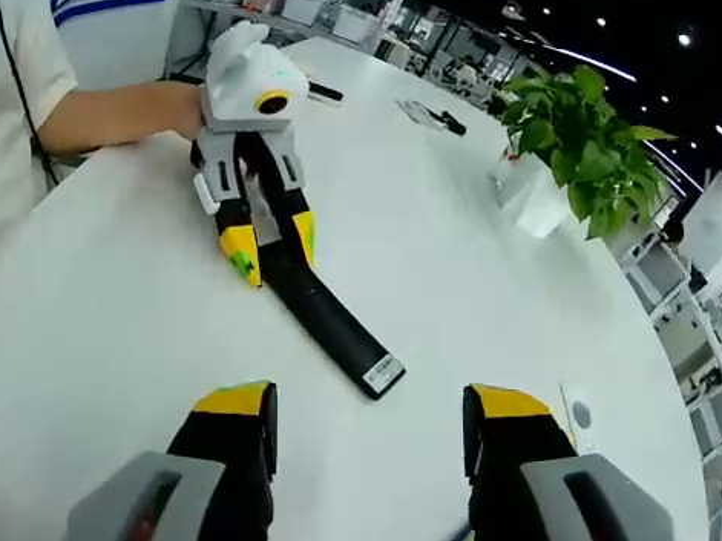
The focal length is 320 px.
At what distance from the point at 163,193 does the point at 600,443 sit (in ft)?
1.80

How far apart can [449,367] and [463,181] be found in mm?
435

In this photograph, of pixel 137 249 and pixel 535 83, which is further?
pixel 535 83

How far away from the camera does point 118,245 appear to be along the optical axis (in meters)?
0.20

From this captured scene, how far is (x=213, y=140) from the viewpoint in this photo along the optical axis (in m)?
0.23

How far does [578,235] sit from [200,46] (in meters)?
3.06

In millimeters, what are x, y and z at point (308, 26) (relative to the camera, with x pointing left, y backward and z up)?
(369, -1759, 1685)

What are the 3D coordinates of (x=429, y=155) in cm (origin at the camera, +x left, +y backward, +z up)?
(-14.0, -61.2, 23.0)

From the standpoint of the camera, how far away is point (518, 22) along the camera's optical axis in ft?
12.16

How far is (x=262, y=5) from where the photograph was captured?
1599 millimetres

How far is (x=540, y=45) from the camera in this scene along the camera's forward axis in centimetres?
381.3

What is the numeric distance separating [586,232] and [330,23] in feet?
7.26

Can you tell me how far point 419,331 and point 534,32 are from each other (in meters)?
5.96

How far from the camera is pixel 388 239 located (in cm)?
35.5

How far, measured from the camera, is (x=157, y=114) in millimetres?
247

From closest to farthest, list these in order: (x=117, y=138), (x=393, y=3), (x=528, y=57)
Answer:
(x=117, y=138)
(x=393, y=3)
(x=528, y=57)

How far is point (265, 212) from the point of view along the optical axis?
300 mm

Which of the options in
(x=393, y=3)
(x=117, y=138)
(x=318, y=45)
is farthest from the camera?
(x=393, y=3)

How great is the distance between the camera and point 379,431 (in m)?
0.20

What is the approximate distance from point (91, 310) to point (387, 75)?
129.2cm

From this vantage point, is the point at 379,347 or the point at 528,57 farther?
the point at 528,57

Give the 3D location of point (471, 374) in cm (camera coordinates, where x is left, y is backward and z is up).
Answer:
(-9.9, -27.0, -9.5)

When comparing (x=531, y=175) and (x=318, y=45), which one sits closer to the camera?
(x=531, y=175)
